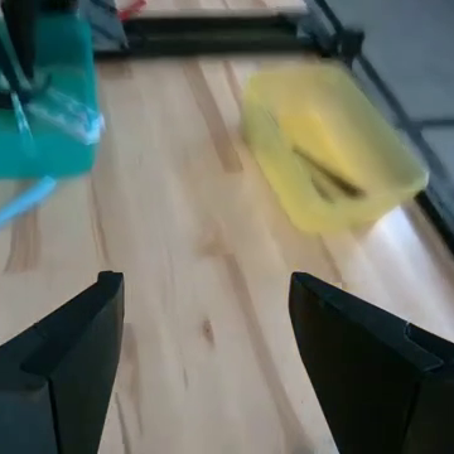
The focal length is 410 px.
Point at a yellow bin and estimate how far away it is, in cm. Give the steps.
Position in the image: (344, 170)
Endpoints: (280, 67), (373, 220)
Apparent size = sqrt((373 - 280)**2 + (220 - 67)**2) = 179 px
Physical size ~ 19.7 cm
Distance = focal length * physical size / apparent size = 410 * 19.7 / 179 = 45.1 cm
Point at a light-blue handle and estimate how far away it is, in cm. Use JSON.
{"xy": [24, 202], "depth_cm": 38.6}
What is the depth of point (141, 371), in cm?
32.3
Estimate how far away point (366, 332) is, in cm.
7.4
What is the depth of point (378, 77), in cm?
203.2
